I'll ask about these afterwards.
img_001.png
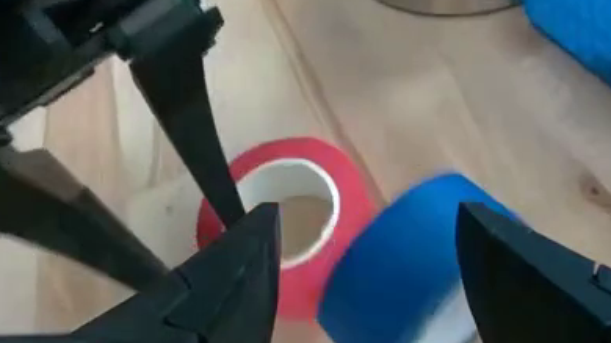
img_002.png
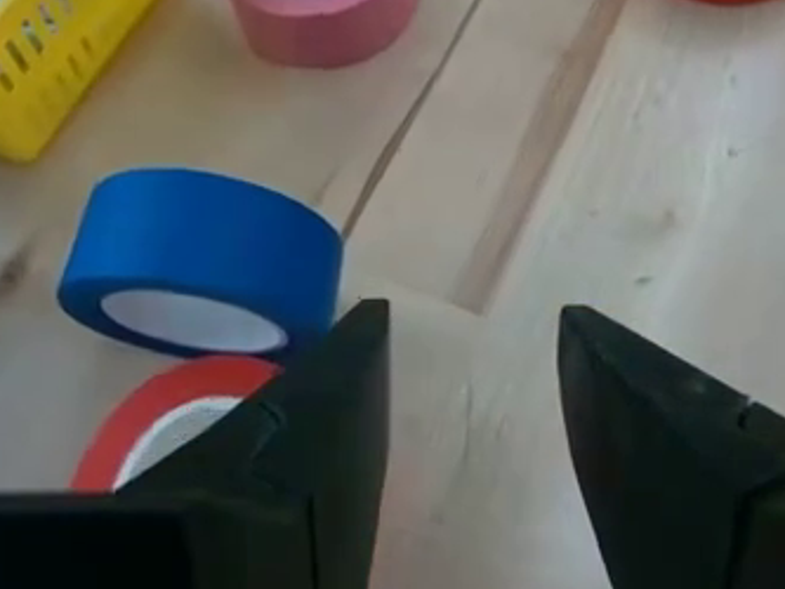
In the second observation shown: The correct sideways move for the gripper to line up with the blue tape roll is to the left.
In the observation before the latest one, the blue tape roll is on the right.
